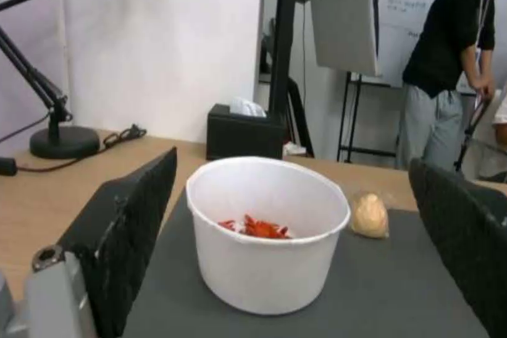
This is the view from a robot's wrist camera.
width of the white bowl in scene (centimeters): 18.4
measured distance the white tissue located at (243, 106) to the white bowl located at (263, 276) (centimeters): 51.5
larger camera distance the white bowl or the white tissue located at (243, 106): white tissue
